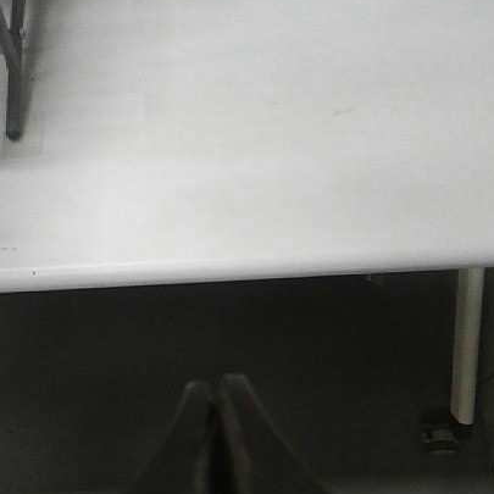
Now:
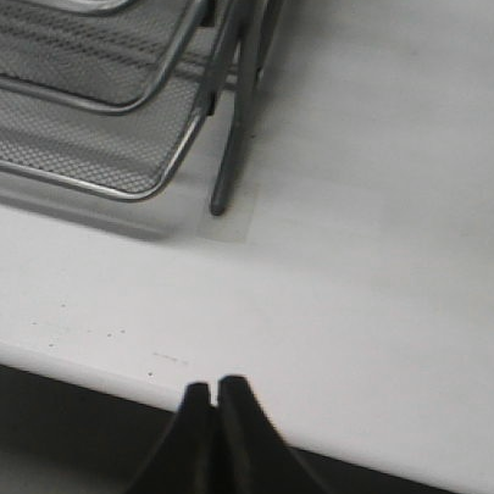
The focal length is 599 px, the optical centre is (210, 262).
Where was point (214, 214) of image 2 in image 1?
[12, 138]
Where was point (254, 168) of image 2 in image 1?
[38, 101]
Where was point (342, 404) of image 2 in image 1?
[141, 240]
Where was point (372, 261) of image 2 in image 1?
[143, 140]
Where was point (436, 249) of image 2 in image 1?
[188, 120]
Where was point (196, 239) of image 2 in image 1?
[3, 161]
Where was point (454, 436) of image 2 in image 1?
[227, 236]
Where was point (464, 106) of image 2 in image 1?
[188, 23]
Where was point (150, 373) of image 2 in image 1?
out of view
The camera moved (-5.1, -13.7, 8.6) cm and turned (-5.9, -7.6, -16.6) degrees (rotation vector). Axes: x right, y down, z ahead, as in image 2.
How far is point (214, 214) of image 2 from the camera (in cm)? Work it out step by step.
Same point in image 1: (12, 138)
Lens distortion: small
Corrected for the turn = (12, 138) rotated by (5.9, 7.6, 16.6) degrees = (143, 37)
Parallax in y = 37 - 214 = -177 px
Pixels from centre = 37 - 262 = -225 px
Depth = (focal length · move down - pixels from centre · move ahead) / parallax = (599 · (-13.7) - (-225) · 8.6) / (-177) = (-8206.3 - (-1935)) / (-177) = -6271.3 / (-177) = 35.4 cm
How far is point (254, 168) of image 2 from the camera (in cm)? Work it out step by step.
Same point in image 1: (38, 101)
Lens distortion: small
Corrected for the turn = (38, 101) rotated by (5.9, 7.6, 16.6) degrees = (178, 6)
Parallax in y = 6 - 168 = -162 px
Pixels from centre = 6 - 262 = -256 px
Depth = (focal length · move down - pixels from centre · move ahead) / parallax = (599 · (-13.7) - (-256) · 8.6) / (-162) = (-8206.3 - (-2201.6)) / (-162) = -6004.7 / (-162) = 37.1 cm
